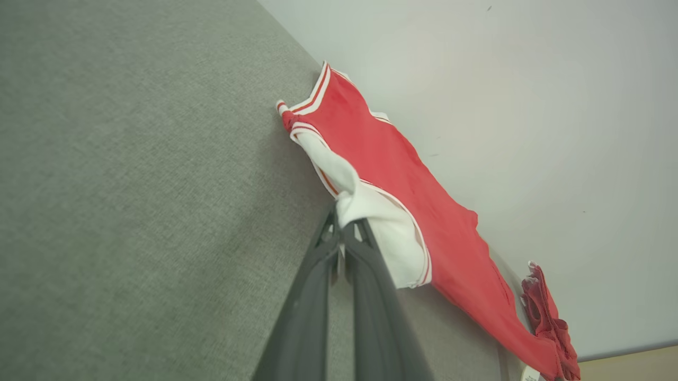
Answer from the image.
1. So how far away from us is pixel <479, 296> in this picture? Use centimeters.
26.5 centimeters.
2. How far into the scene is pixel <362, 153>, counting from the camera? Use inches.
11.0 inches.
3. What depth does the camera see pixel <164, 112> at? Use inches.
6.3 inches.
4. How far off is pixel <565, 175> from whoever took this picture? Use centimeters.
60.4 centimeters.
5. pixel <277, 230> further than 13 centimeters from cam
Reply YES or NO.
YES.
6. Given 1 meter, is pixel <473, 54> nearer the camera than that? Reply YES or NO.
YES.
